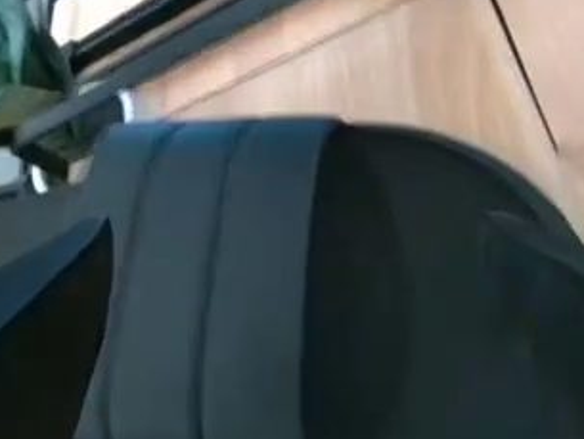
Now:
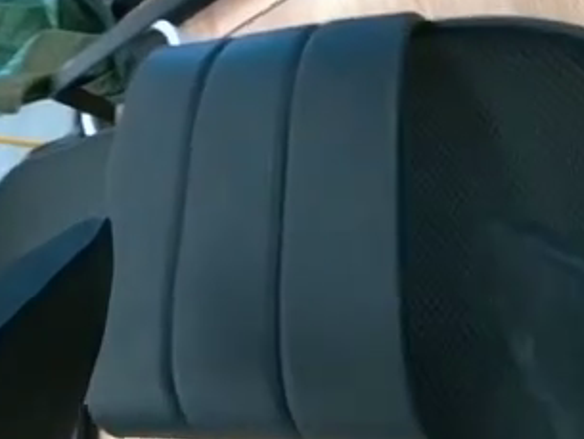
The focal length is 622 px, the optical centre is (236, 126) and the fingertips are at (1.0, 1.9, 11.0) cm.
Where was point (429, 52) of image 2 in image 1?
[346, 151]
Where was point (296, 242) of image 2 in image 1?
[223, 309]
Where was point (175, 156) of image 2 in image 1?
[127, 224]
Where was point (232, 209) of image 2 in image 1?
[172, 276]
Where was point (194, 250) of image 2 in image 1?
[137, 307]
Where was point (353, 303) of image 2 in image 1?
[264, 353]
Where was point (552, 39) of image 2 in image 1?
[445, 153]
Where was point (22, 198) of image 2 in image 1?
out of view
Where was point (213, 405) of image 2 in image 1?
out of view
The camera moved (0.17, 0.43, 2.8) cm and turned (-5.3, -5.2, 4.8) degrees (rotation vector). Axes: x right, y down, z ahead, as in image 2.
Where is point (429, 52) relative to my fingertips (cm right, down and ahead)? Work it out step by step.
In image 1: (346, 151)
Lens distortion: small
Corrected for the turn = (346, 151) rotated by (5.3, 5.2, -4.8) degrees = (405, 81)
Shift in y = 81 − 52 = 29 px
Pixels from centre = 81 − 126 = -45 px
Depth = (focal length × move down − pixels from centre × move ahead) ÷ shift = (622 × 0.43 − (-45) × 2.8) ÷ 29 = (267.46 − (-126)) ÷ 29 = 393.46 ÷ 29 = 13.6 cm
Right of the camera = (x − centre x) × depth ÷ focal length = (429 − 236) × 13.6 ÷ 622 = 4.2 cm
Down from the camera = (y − centre y) × depth ÷ focal length = (52 − 126) × 13.6 ÷ 622 = -1.6 cm
Offset = (right, down, depth) − fingertips = (4.2, -1.6, 13.6) − (1.0, 1.9, 11.0) = (3.2, -3.5, 2.6) cm
Between the fingers? no
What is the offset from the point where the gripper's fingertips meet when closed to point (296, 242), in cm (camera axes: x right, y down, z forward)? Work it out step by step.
In image 1: (223, 309)
Lens distortion: small
Corrected for the turn = (223, 309) rotated by (5.3, 5.2, -4.8) degrees = (292, 247)
Shift in y = 247 − 242 = 5 px, too small to triangulate
Estimated depth ≈ 12.5 cm
Right of the camera = (x − centre x) × depth ÷ focal length = (296 − 236) × 12.5 ÷ 622 = 1.2 cm
Down from the camera = (y − centre y) × depth ÷ focal length = (242 − 126) × 12.5 ÷ 622 = 2.3 cm
Offset = (right, down, depth) − fingertips = (1.2, 2.3, 12.5) − (1.0, 1.9, 11.0) = (0.2, 0.4, 1.5) cm
Between the fingers? maybe
